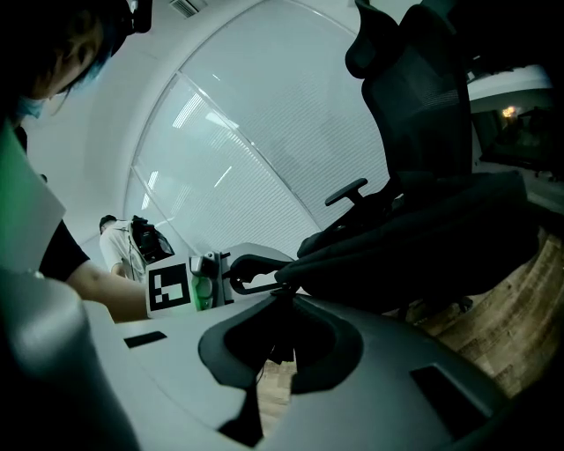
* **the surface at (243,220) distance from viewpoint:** 108.5 cm
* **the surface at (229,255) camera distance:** 18.8 cm
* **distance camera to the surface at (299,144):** 80.5 cm
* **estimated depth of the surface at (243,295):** 16.0 cm
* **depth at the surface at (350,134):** 72.2 cm
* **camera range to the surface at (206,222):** 116.2 cm
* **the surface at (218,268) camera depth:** 17.3 cm
